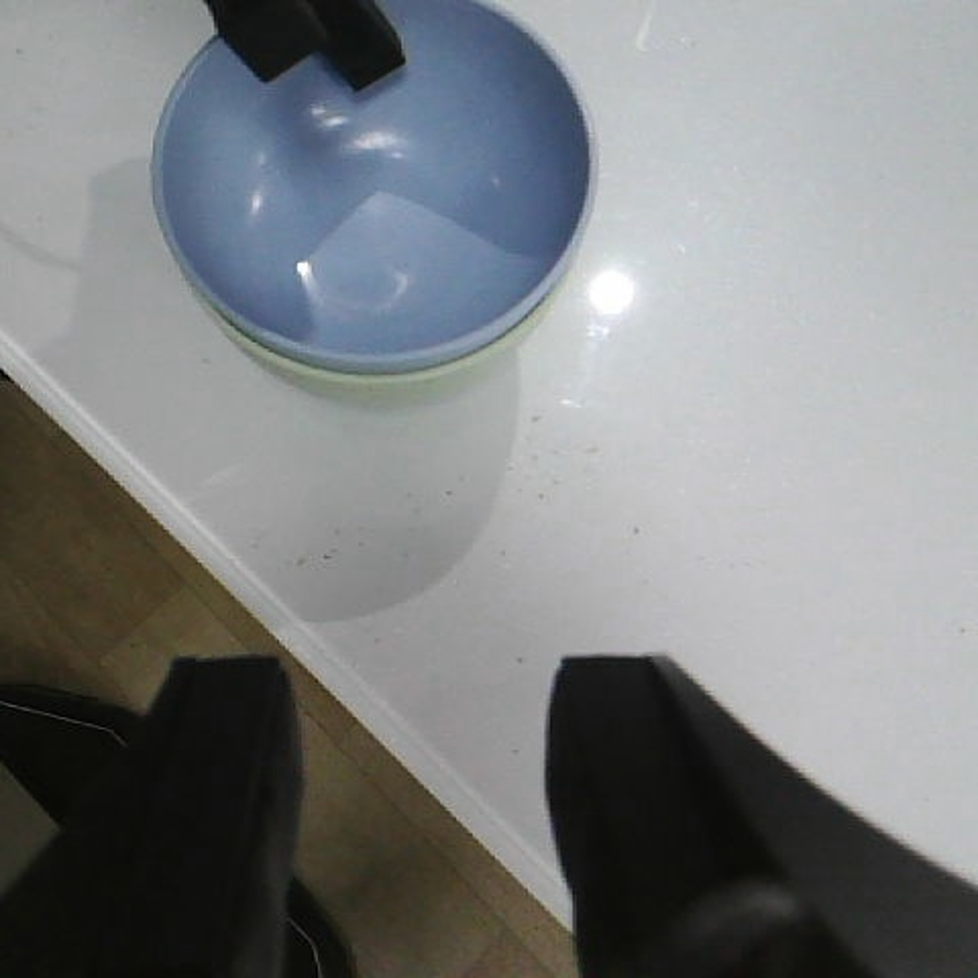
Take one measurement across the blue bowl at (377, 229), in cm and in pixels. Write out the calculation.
True size ≈ 13.6 cm
Edges: (167, 239), (588, 142)
Size in the image = sqrt((588 - 167)^2 + (239 - 142)^2) = 432 px
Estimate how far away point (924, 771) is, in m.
0.32
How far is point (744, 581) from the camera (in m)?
0.34
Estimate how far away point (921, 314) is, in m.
0.38
